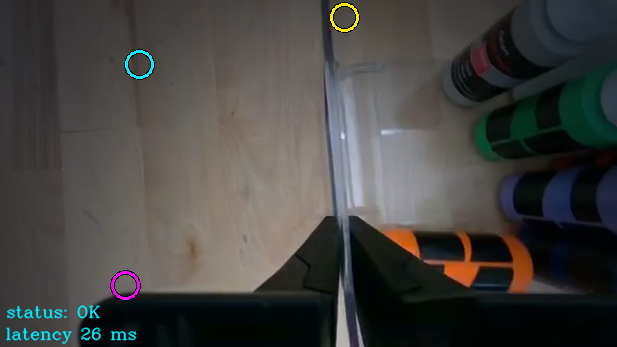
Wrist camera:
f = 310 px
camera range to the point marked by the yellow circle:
20.1 centimetres
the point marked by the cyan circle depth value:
19.2 centimetres
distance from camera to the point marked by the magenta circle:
18.4 centimetres
